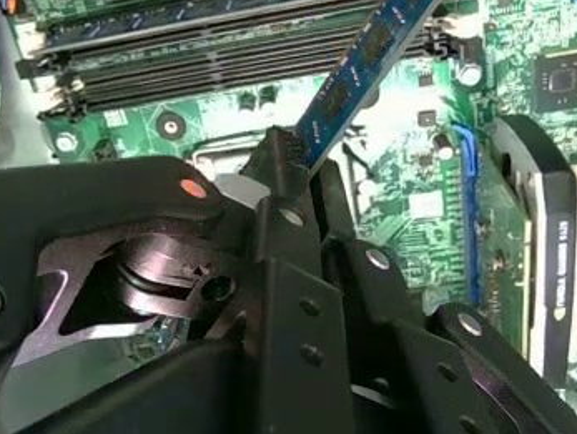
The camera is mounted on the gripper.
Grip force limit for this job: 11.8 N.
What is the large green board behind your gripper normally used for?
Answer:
Connecting a computer's components
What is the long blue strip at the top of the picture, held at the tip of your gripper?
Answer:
A RAM stick
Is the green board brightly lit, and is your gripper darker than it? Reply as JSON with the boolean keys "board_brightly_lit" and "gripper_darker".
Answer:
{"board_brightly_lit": true, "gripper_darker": true}
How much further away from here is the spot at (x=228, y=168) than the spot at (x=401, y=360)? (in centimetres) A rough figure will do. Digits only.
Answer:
16
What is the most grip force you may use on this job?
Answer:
The grip force limit is 11.8 N.
